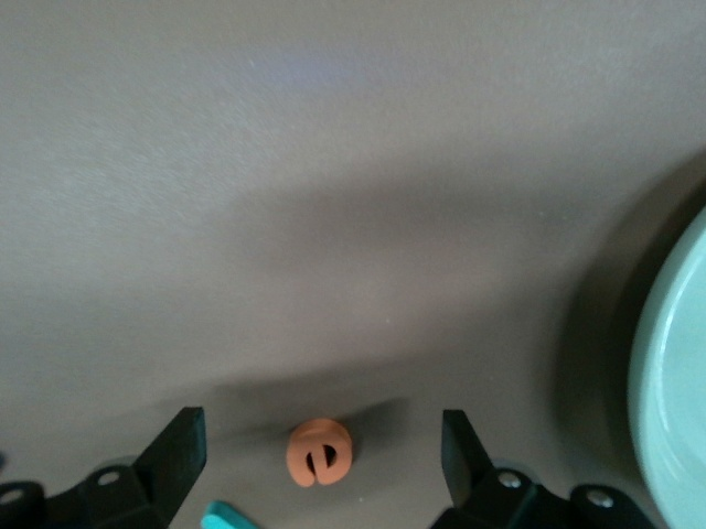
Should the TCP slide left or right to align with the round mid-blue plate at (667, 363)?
right
